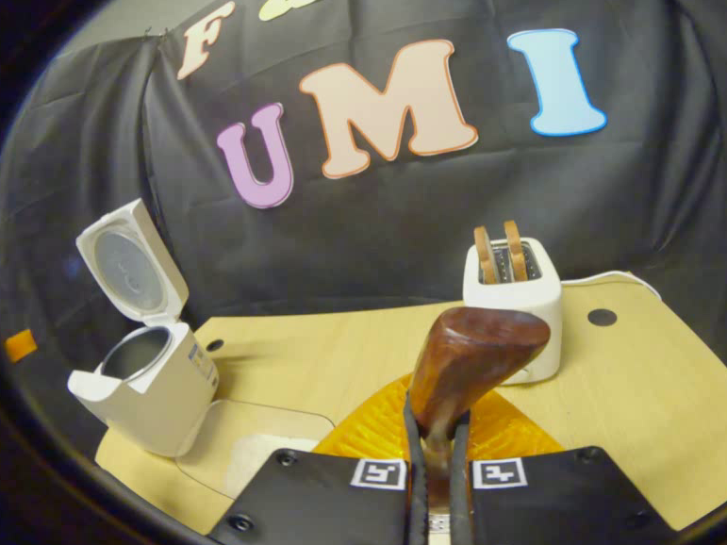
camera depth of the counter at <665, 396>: 0.216 m
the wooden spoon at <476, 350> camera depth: 0.069 m
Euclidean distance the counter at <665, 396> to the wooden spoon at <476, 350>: 0.418 m
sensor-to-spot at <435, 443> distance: 0.089 m
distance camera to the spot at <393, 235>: 0.689 m
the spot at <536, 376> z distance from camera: 0.344 m
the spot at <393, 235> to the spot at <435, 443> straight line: 0.624 m
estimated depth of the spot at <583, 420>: 0.263 m
